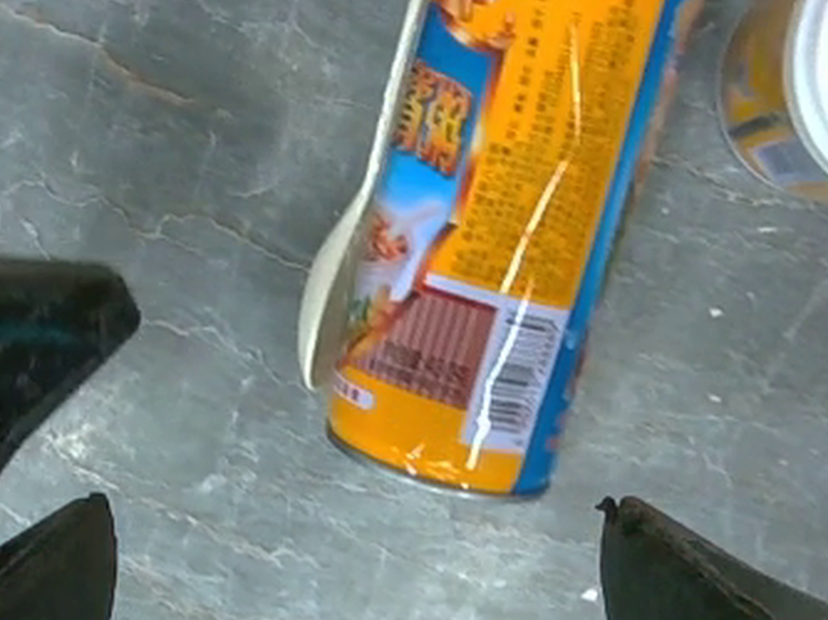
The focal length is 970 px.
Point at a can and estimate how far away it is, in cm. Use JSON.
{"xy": [561, 3], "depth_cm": 21.1}
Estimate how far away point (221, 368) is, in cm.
30.6
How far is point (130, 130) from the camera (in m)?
0.291
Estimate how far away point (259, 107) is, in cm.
28.6
